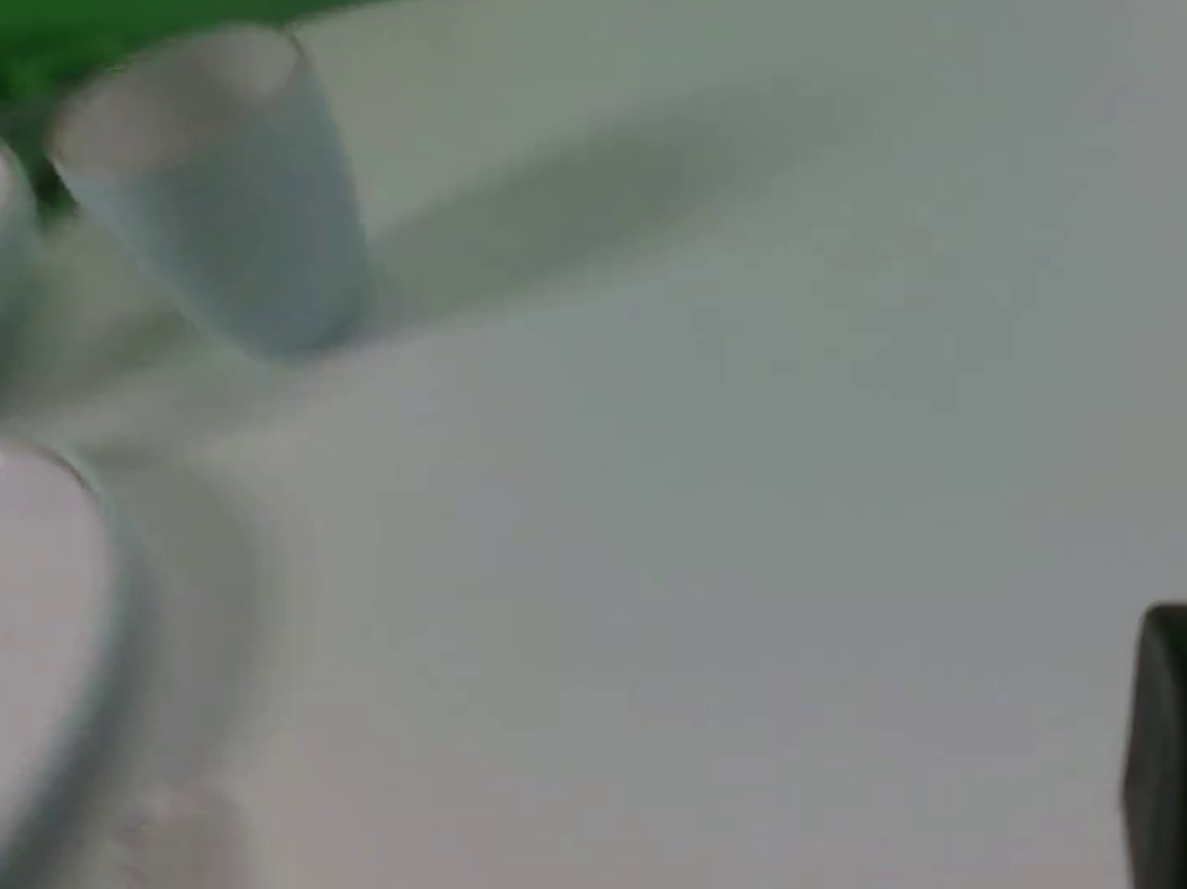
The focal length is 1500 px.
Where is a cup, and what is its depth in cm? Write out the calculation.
Location: (228, 195)
Edges: (127, 244), (346, 153)
Size in pixels = sqrt((346 - 127)^2 + (244 - 153)^2) = 237 px
Physical size: about 6.4 cm
Distance = focal length * physical size / size in pixels = 1500 * 6.4 / 237 = 40.5 cm
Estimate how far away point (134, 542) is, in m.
0.422
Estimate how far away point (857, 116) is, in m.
0.486
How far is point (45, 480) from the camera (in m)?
0.406
